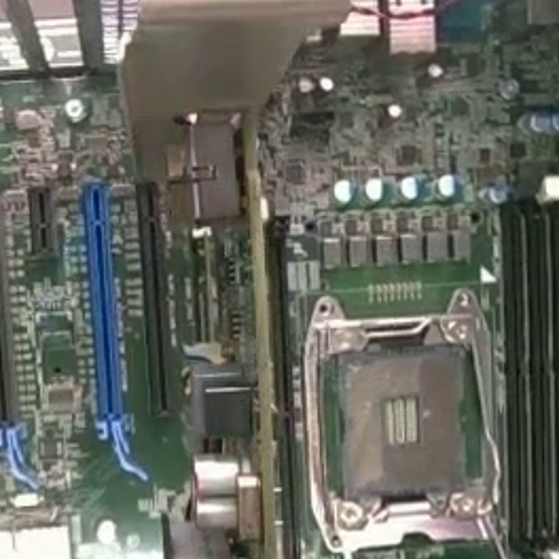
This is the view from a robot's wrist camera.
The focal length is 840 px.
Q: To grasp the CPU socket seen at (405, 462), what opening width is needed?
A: 3 inches
